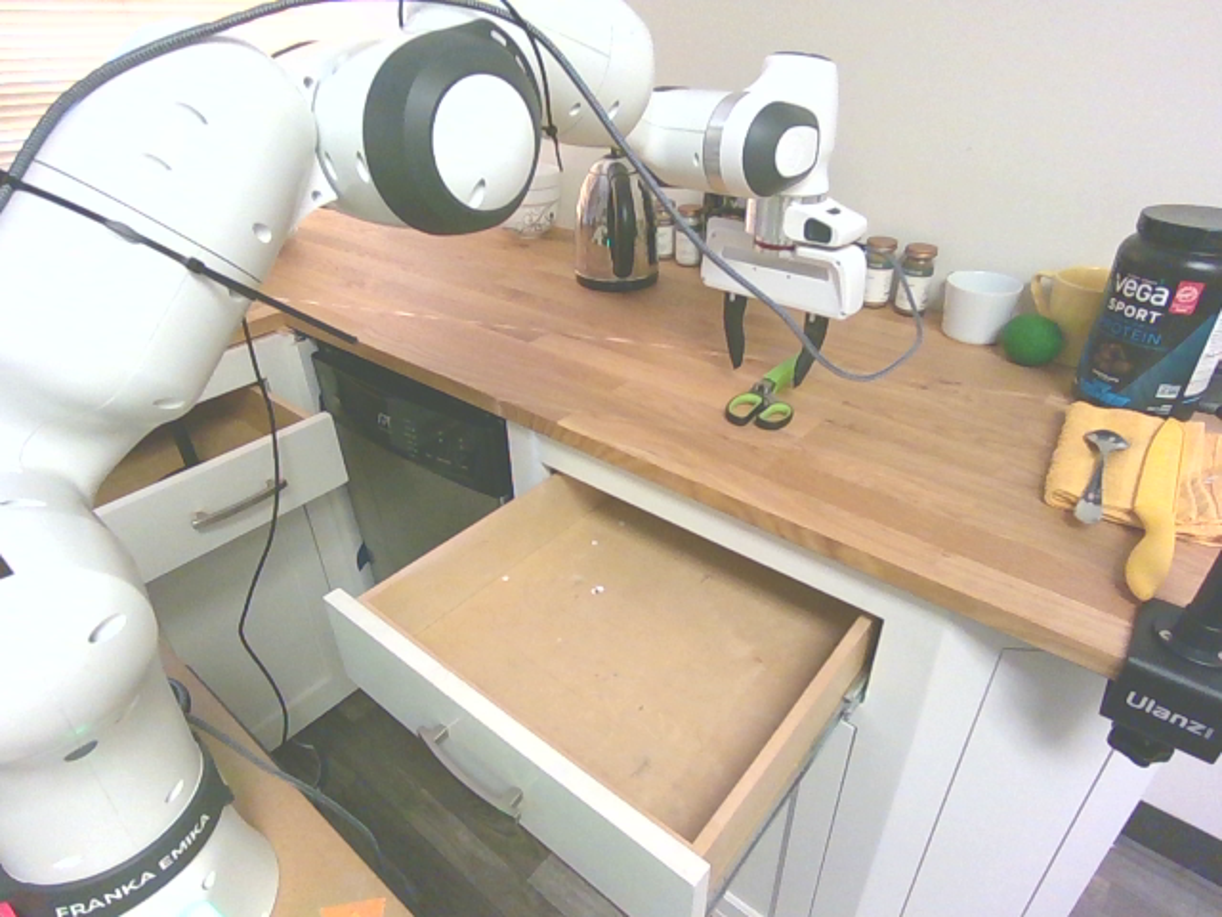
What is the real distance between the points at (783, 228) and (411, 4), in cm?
44.8
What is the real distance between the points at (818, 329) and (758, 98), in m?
0.262
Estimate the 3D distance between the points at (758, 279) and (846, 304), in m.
0.112
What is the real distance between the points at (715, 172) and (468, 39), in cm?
37.3
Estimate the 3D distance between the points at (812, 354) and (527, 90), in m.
0.538
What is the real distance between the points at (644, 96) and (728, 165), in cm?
17.6
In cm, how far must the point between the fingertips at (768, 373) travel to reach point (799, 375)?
5.1
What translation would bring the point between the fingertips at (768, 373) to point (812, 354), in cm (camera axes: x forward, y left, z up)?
-5.3, -4.0, 1.6
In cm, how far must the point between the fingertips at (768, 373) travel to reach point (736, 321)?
7.5
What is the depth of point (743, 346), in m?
0.916
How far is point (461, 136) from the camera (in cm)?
37.0
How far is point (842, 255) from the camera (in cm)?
75.5
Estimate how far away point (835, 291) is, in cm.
78.2
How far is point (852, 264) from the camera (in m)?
0.761
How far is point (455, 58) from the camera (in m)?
0.364
